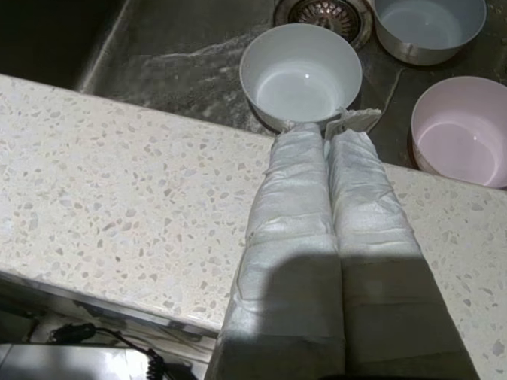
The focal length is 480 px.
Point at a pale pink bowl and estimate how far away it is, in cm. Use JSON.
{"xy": [475, 129], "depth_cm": 52.9}
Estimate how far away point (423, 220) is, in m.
0.224
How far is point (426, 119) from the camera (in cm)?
51.4
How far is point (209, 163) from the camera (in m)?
0.233
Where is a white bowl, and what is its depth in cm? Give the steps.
Position in the image: (299, 61)
Edges: (241, 83), (361, 66)
Size in pixels = sqrt((361 - 241)^2 + (83 - 66)^2) = 121 px
Actual size ≈ 12.7 cm
Distance from the camera = focal length * actual size / size in pixels = 480 * 12.7 / 121 = 50.4 cm
